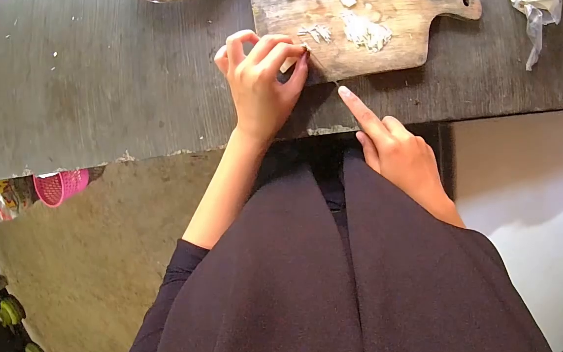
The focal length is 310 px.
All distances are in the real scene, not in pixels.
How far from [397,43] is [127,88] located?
378 millimetres

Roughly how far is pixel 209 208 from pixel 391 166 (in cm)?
21.5

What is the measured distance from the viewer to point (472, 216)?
0.489 m

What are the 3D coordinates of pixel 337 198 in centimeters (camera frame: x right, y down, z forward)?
(5.1, 2.0, 27.5)

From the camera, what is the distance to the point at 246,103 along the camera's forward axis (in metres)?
0.325

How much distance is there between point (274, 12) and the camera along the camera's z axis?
1.113ft

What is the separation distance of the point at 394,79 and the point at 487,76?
0.148 meters

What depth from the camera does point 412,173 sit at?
286mm

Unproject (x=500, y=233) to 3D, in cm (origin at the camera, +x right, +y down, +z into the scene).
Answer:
(41.8, 12.3, 47.3)

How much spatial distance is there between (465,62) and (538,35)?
5.95 inches

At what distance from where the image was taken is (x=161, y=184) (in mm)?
1481

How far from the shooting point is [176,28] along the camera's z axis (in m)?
0.367

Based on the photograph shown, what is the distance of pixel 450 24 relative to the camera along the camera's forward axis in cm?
33.3

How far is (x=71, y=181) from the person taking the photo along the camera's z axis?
50.44 inches

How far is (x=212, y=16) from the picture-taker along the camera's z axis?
36.0 cm

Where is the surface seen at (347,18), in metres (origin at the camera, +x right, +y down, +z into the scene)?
(0.080, -0.194, 0.335)
